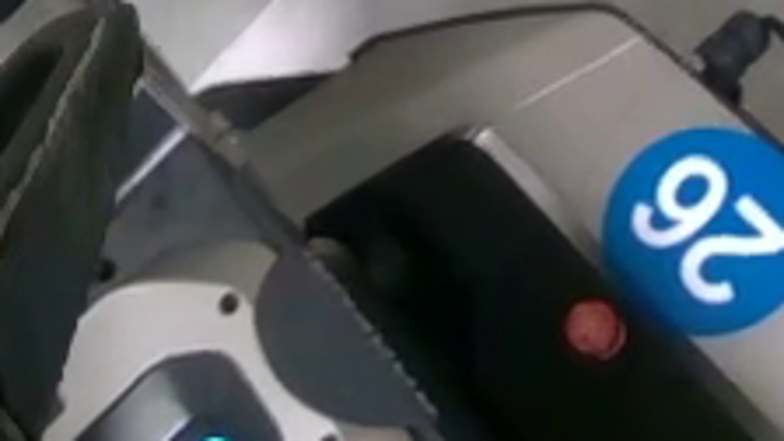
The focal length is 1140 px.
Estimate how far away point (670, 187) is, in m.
0.535
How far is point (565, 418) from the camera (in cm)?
53.0
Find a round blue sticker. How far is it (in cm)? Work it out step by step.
Position in the image: (712, 218)
Endpoints: (707, 127), (707, 334)
Size in pixels = 334 − 127 = 207 px
Real size ≈ 9.4 cm
Distance = focal length × real size ÷ size in pixels = 1140 × 9.4 ÷ 207 = 51.8 cm
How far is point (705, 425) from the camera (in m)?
0.509
